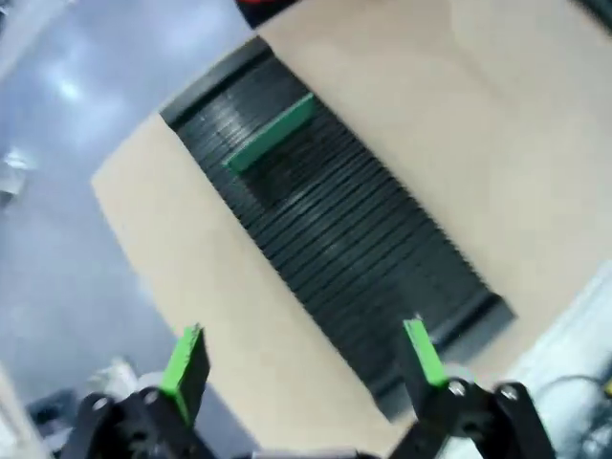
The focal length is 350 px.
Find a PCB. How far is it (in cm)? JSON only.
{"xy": [270, 132], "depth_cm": 37.4}
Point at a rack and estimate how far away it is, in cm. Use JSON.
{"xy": [363, 259], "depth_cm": 37.4}
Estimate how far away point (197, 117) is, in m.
0.44
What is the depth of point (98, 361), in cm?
137.4
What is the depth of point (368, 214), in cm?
38.2
